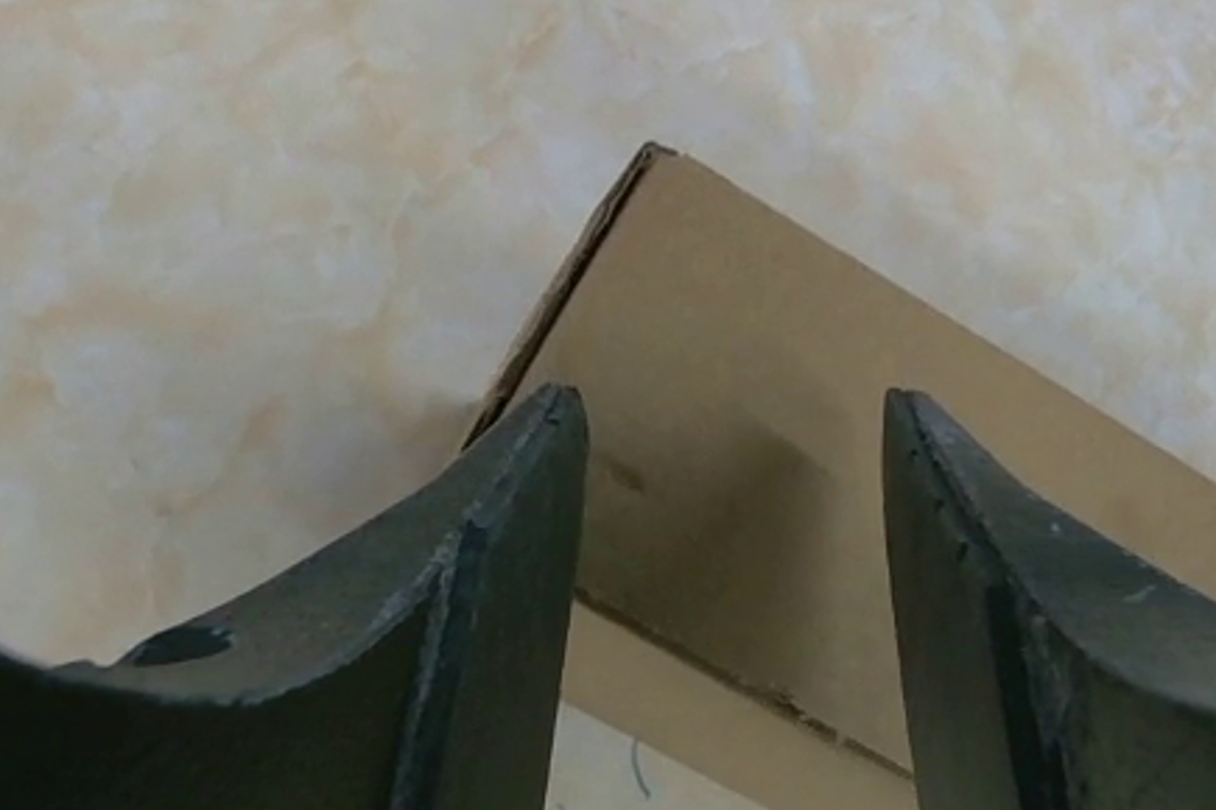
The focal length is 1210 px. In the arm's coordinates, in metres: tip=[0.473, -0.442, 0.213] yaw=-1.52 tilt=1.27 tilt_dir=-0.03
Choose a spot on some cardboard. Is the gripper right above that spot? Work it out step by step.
Cardboard: pixel (728, 336)
Going straight down, the gripper lands at: (687, 460)
Gap right in the picture ≈ 0.005 m
Gap up in the picture ≈ 0.018 m
Picture right, in the arm's axes = (cos(yaw), sin(yaw)) = (cos(-1.52), sin(-1.52)) = (0.051, -0.999)
Picture up, in the arm's axes = (-sin(yaw), cos(yaw)) = (0.999, 0.051)
Move = gap right × picture right + gap up × picture up = 0.005 × (0.051, -0.999) + 0.018 × (0.999, 0.051) = (0.018, -0.004) m
Target = tip + move = (0.473, -0.442) + (0.018, -0.004) = (0.491, -0.446) m
Distance to move = √(0.018² + (-0.004)²) = 0.018 m
Lined up (within 0.02 m)? 0.018 < 0.02, so yes
